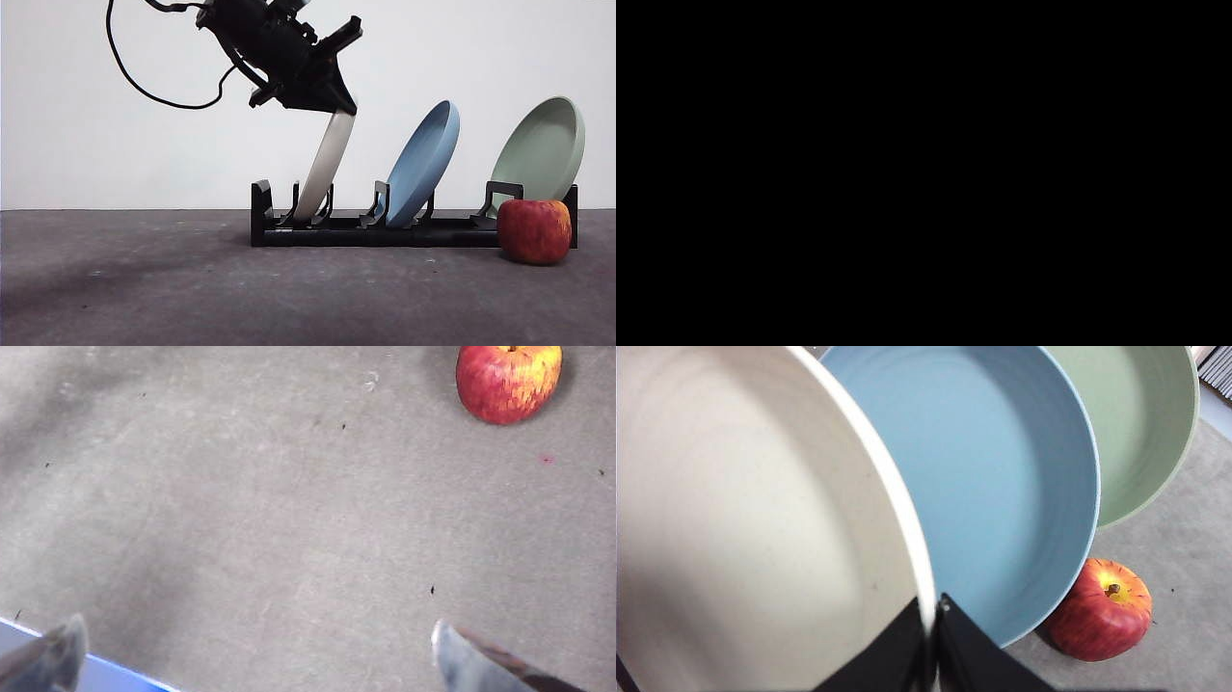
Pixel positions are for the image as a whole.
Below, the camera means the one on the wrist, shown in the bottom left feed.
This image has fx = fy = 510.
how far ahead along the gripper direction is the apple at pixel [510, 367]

25.2 cm

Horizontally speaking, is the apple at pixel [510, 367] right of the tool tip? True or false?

true

